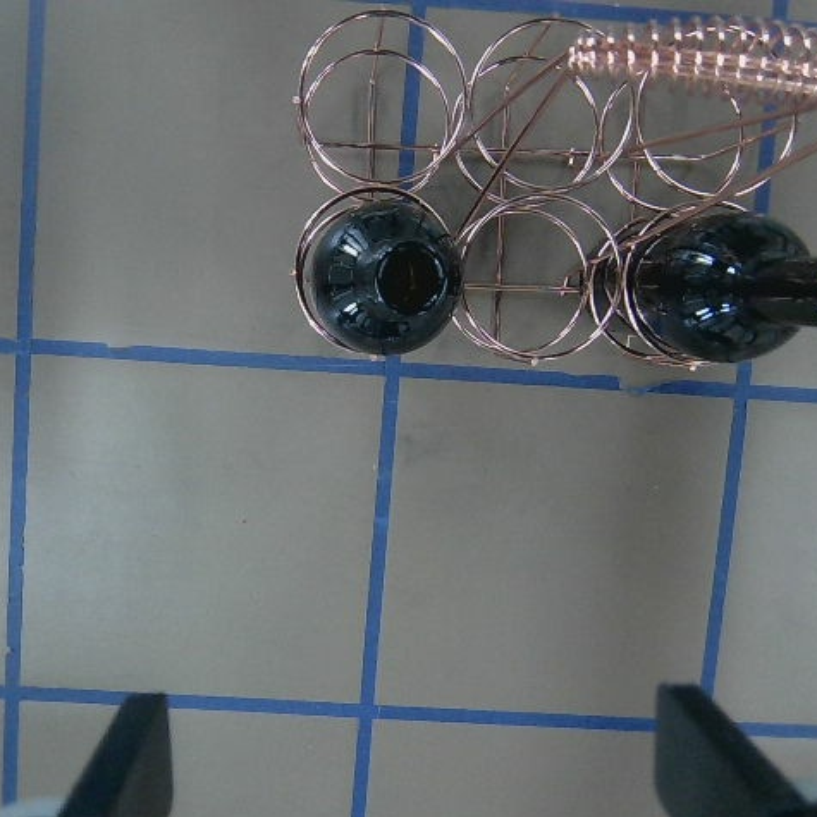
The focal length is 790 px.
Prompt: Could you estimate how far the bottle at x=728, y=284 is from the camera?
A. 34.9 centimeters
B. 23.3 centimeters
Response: A. 34.9 centimeters

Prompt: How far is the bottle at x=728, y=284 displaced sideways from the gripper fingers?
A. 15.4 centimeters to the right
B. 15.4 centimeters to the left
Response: A. 15.4 centimeters to the right

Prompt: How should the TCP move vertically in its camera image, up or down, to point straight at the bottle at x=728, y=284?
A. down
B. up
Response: B. up

